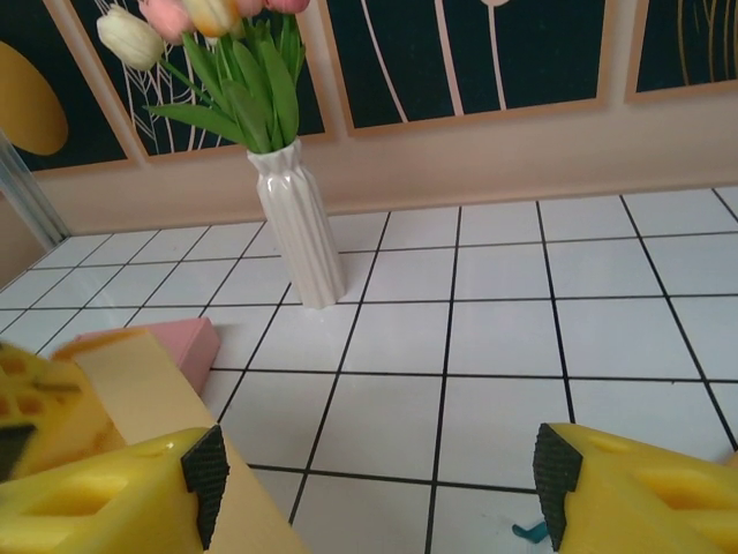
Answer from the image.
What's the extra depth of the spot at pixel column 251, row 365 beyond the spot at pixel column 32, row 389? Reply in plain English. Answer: Approximately 27.0 centimetres.
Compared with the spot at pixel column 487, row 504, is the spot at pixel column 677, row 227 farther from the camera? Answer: yes
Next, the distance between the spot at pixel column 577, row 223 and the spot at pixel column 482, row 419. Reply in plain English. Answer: 30.1 centimetres
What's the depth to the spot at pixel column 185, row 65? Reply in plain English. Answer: I'd say 62.5 centimetres.
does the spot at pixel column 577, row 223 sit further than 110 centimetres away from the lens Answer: no
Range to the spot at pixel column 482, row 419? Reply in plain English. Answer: Somewhere near 36.0 centimetres.
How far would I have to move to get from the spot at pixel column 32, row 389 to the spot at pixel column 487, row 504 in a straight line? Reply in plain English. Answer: 27.3 centimetres
